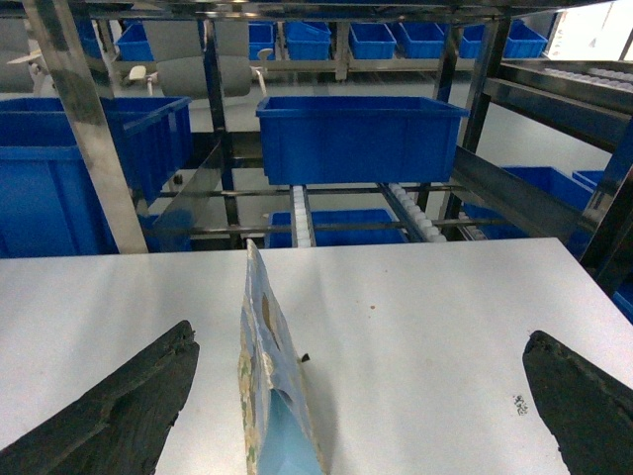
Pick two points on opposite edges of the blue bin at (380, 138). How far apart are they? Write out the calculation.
True size ≈ 44.5 cm
Edge pixels: (262, 140), (456, 137)
Size in pixels = √((456 - 262)² + (140 - 137)²) = 194 px
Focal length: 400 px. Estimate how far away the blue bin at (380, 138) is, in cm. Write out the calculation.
Depth = focal length × true size / size in pixels = 400 × 44.5 / 194 = 91.8 cm
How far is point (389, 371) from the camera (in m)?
0.373
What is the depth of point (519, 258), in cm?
51.3
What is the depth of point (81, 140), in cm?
41.1
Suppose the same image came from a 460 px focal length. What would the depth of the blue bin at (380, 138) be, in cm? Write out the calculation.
Depth = focal length × true size / size in pixels = 460 × 44.5 / 194 = 105.5 cm
